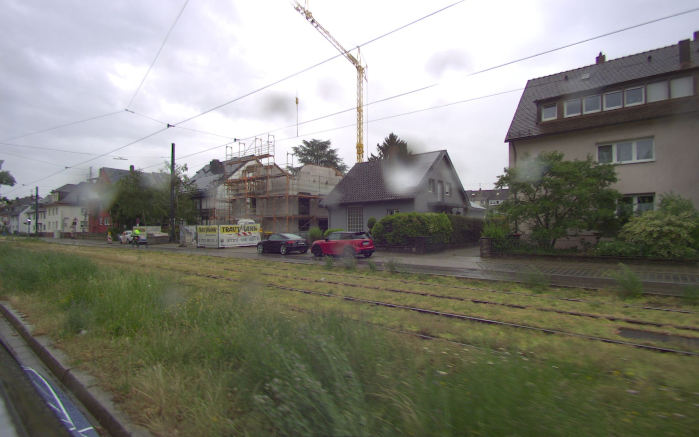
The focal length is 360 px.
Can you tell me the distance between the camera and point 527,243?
18.4m

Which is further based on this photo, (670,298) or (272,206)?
(272,206)

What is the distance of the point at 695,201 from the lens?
50.6 feet

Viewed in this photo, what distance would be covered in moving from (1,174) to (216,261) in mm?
15789

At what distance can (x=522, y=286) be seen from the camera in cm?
909

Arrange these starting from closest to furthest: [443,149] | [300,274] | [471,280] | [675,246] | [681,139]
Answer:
1. [471,280]
2. [300,274]
3. [675,246]
4. [681,139]
5. [443,149]

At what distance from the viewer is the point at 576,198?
66.5 feet

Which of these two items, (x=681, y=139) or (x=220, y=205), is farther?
(x=220, y=205)

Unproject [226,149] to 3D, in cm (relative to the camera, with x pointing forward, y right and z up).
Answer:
(4135, -1343, 753)

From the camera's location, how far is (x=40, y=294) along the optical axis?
291 inches

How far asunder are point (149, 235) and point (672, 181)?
145ft

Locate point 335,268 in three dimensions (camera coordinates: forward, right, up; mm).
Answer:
(13107, -303, -1785)

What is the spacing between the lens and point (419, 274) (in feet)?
36.1

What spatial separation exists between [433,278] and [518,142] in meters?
15.5

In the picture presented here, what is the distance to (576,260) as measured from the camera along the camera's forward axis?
635 inches

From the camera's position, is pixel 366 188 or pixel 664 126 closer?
pixel 664 126

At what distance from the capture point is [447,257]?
1905 cm

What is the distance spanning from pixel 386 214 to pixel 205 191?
27.3m

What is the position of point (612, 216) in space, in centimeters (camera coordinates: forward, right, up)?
(1659, 1225, 5)

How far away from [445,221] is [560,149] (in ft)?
25.4

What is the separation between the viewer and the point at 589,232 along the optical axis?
1987 centimetres

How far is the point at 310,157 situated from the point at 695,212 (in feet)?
211

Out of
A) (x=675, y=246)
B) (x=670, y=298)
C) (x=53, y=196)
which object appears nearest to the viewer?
(x=670, y=298)
